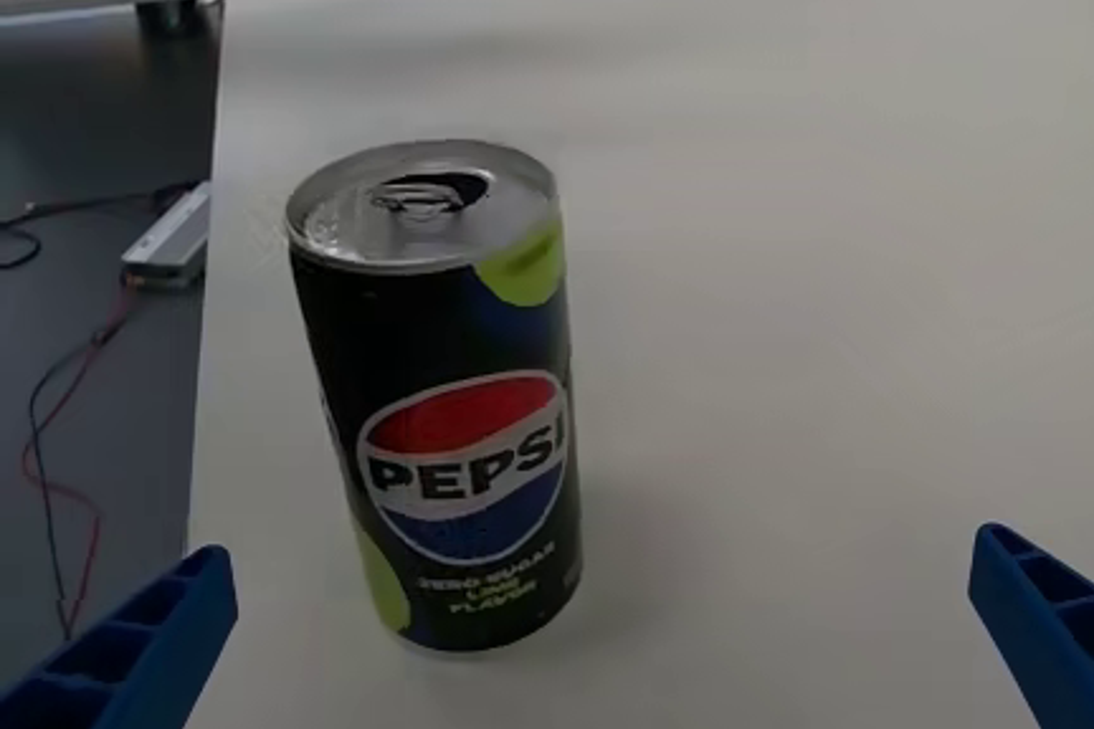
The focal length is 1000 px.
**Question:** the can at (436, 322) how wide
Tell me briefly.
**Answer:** The true width of the can at (436, 322) is 4.7 centimetres.

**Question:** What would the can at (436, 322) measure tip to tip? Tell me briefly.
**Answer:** Taking its longest dimension, the can at (436, 322) measures about 10.9 centimetres.

